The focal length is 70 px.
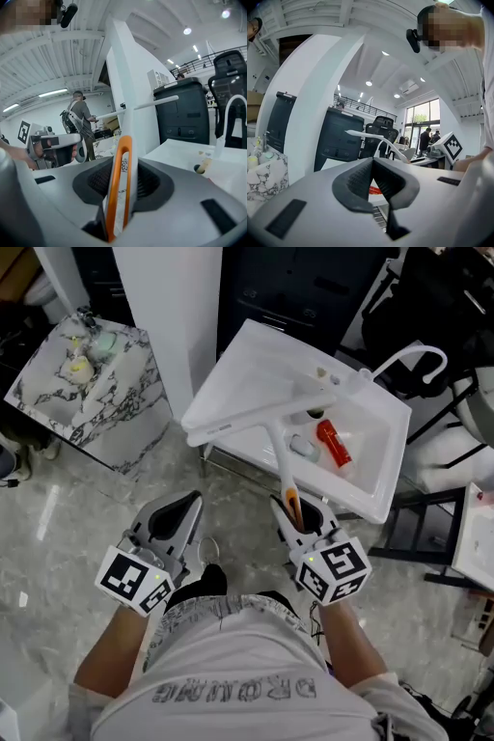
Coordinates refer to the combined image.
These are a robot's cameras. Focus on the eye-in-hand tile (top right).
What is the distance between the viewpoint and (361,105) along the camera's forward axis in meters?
6.20

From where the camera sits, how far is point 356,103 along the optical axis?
19.851 ft

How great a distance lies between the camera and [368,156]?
1097mm

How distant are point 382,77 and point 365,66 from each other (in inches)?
58.03

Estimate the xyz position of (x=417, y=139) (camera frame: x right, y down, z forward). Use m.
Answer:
(3.706, 1.264, 5.158)

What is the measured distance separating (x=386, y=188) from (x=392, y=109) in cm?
726.0

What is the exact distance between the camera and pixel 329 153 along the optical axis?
0.72 m

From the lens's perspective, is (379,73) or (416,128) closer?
(379,73)

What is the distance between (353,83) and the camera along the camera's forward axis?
5.57 metres

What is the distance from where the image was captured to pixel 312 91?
1.470ft

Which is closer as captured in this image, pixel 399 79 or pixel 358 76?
pixel 399 79

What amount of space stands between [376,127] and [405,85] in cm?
546.5

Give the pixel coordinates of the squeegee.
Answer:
(362, 134)

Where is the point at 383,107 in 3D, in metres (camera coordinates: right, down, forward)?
(1.186, -1.460, 6.606)

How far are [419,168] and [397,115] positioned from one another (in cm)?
753.0

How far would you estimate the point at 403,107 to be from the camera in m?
6.94

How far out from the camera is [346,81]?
5.43 meters

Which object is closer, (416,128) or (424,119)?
(424,119)
